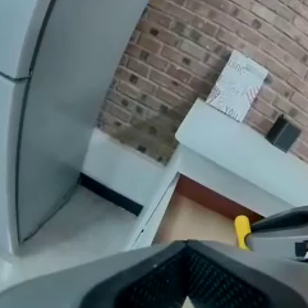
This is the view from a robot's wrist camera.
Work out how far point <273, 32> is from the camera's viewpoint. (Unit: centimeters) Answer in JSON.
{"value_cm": 65.0}
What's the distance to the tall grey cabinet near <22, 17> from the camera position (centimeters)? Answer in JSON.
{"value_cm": 27.4}
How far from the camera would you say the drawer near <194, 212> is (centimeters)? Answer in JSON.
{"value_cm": 49.9}
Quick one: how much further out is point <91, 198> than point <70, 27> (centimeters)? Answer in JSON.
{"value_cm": 67.3}
